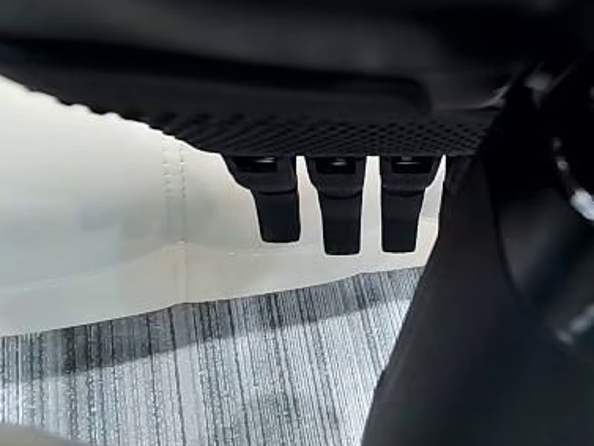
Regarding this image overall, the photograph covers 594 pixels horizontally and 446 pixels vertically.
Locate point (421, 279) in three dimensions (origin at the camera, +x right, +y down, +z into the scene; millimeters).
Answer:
(18, 8, 69)

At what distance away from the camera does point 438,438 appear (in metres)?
0.061

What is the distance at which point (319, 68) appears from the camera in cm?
6.1

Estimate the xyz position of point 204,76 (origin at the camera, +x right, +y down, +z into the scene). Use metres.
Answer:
(-0.012, -0.019, 0.065)

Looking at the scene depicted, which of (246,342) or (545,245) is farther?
(246,342)

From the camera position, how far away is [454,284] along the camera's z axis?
5.8 centimetres

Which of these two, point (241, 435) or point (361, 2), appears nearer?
point (361, 2)

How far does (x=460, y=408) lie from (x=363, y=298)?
67.0 centimetres

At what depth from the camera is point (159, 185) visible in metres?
0.322

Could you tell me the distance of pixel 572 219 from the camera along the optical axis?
0.046 metres

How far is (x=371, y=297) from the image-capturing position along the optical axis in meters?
0.718

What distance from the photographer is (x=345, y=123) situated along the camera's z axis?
7.6cm

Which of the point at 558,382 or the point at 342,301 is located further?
the point at 342,301

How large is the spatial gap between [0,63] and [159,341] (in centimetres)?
64.5

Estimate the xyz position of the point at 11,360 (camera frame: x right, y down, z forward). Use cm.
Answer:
(-33.8, 16.5, 66.0)

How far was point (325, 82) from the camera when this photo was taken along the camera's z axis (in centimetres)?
6.3

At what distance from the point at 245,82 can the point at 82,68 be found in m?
0.020

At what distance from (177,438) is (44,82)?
0.647 meters

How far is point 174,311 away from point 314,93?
25.91 inches

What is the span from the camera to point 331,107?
0.068 metres

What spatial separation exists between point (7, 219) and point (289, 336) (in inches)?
17.27
